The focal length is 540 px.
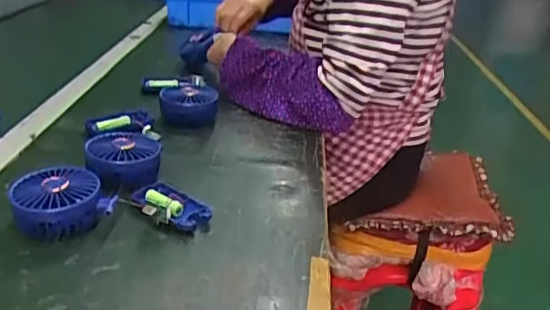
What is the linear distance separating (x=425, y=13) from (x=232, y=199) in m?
0.44

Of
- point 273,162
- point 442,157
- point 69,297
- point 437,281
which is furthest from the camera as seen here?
point 442,157

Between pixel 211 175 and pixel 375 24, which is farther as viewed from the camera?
pixel 375 24

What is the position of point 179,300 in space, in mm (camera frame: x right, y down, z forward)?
(-84, 127, 477)

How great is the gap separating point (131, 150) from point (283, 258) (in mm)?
214

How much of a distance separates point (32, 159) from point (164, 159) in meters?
0.17

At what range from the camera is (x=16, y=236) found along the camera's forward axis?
0.54 meters

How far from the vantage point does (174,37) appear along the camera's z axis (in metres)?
1.03

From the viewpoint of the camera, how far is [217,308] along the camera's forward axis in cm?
46.6

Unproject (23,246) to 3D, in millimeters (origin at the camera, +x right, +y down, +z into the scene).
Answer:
(-244, 89, 530)

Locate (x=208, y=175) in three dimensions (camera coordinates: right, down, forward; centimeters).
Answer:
(-8.1, 2.6, 66.9)

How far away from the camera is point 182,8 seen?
1.16 metres

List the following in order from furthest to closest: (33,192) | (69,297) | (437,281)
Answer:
(437,281)
(33,192)
(69,297)

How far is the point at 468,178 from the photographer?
123.6cm

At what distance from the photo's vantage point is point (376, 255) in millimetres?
1010

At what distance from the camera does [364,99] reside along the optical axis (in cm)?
84.7

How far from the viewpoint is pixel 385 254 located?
39.92 inches

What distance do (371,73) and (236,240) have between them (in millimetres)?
372

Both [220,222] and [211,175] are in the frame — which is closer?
[220,222]

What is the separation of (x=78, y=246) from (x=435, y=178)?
0.86 m

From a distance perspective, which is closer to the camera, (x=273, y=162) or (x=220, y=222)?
(x=220, y=222)

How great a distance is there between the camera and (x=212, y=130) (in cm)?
76.8

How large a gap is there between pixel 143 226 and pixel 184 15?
72.1 cm
